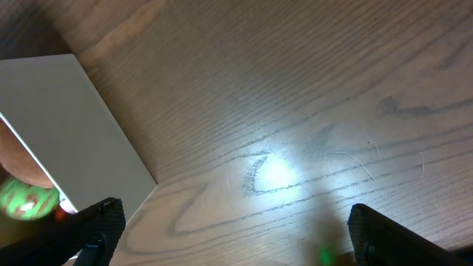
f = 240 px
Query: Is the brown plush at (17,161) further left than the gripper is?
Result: yes
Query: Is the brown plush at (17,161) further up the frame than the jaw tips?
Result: Yes.
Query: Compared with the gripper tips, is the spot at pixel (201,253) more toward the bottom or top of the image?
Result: The spot at pixel (201,253) is closer to the bottom edge than the gripper tips.
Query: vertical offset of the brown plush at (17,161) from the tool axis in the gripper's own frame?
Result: Move 4.4 centimeters down.
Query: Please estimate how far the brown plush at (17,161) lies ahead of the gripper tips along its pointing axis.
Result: 11.3 centimeters more.
